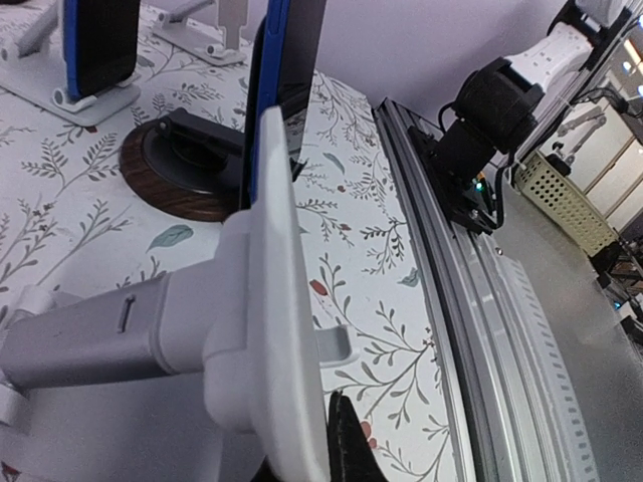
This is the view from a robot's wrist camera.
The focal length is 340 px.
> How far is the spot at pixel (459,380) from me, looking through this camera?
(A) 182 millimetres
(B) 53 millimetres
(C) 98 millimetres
(A)
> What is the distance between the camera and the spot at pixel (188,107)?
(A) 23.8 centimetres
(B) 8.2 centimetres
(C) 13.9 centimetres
(A)
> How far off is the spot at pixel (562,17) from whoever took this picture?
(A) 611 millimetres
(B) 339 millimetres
(B)
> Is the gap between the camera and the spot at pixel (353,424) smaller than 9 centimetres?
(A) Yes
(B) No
(A)
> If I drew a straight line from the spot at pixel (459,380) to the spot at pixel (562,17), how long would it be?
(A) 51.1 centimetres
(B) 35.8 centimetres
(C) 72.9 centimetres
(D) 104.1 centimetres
(A)
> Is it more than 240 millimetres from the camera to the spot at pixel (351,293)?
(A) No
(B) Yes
(A)
